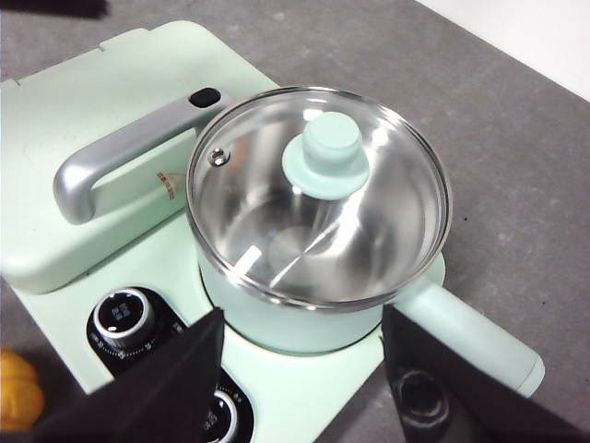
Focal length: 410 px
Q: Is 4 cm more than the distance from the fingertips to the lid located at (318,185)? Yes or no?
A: no
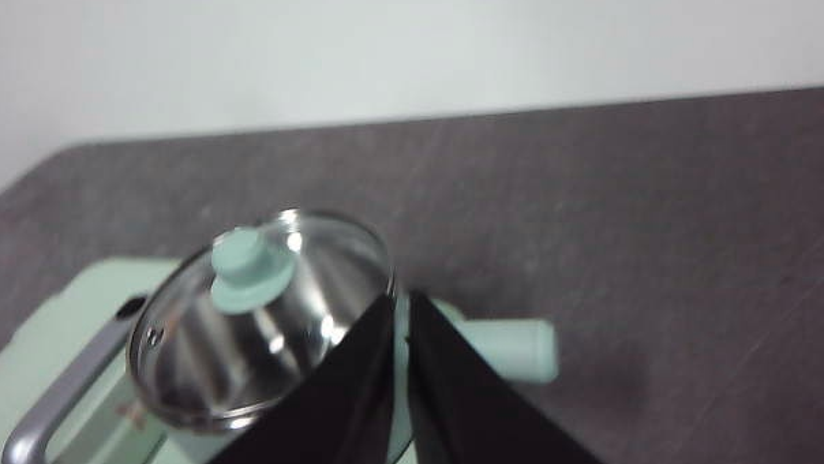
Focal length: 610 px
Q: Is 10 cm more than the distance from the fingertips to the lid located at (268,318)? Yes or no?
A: no
